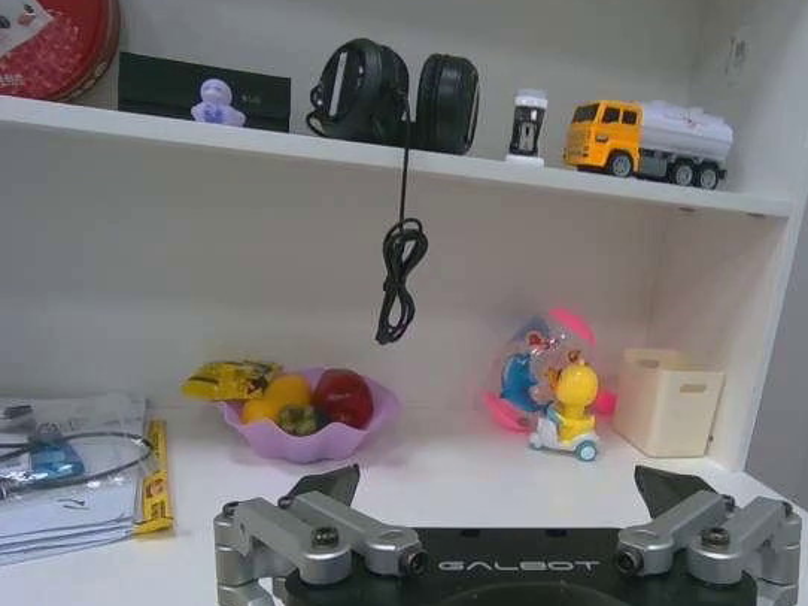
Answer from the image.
In reality, the beige box is 125 mm wide.
The beige box lies at roughly 744 mm from the camera.
From the viewpoint of this photo, the duck toy is 735 mm away.
